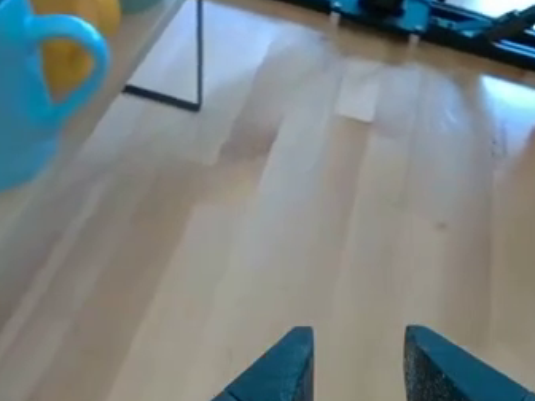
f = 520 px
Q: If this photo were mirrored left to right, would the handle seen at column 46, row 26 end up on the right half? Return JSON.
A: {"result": "yes"}
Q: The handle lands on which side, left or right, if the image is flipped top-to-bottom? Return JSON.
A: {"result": "left"}
